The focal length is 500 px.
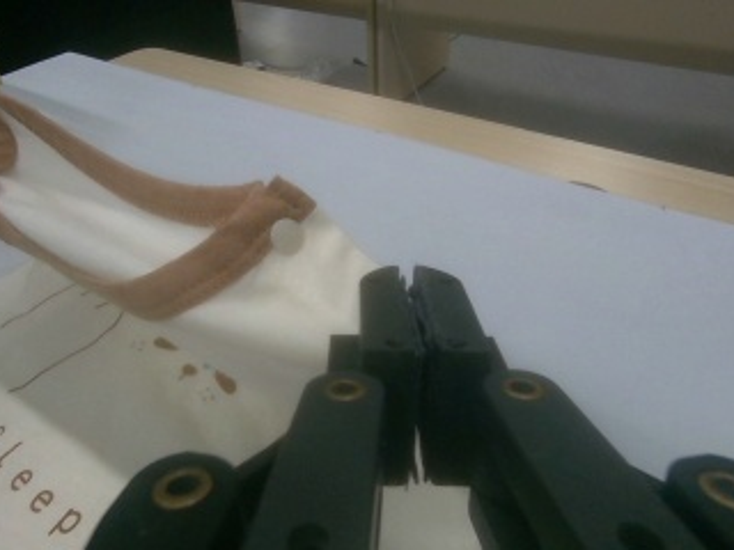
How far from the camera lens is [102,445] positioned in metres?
0.195

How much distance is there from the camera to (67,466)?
0.621ft

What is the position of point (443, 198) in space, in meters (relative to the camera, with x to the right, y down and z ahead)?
(0.049, -0.049, 0.316)

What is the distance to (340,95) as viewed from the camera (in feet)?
1.597

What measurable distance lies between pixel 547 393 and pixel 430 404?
0.78 inches

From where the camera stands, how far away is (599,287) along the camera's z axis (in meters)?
0.253

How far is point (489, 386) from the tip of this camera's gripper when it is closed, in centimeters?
4.5

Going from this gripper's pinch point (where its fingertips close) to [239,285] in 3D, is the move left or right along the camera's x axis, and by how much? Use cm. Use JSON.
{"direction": "left", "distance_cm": 4.5}

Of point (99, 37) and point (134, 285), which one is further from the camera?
point (99, 37)

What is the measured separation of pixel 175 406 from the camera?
20.8cm

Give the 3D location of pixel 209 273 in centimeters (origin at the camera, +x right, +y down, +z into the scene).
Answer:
(-4.6, 0.0, 14.6)

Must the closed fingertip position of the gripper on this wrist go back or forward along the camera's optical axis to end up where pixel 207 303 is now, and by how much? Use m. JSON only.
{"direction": "forward", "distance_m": 0.030}

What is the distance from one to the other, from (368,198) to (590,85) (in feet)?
6.846

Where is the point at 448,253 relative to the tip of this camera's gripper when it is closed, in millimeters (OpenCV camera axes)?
(37, -19, 164)

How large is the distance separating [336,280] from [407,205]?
172 mm

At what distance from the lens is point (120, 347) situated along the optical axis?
0.763 ft

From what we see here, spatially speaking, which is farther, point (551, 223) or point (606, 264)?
point (551, 223)

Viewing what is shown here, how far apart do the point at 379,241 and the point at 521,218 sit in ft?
0.286

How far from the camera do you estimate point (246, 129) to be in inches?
15.49

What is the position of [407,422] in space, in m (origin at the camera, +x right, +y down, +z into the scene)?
(0.006, 0.024, 0.080)

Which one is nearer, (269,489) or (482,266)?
(269,489)

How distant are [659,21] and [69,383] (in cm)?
155.4

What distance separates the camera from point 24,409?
20.9 cm

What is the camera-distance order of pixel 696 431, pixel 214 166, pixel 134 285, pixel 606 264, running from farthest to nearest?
1. pixel 214 166
2. pixel 606 264
3. pixel 696 431
4. pixel 134 285

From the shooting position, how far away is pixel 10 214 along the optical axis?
0.541 ft

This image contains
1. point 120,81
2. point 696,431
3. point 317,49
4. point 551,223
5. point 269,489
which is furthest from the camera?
point 317,49

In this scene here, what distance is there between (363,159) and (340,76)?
194.0cm
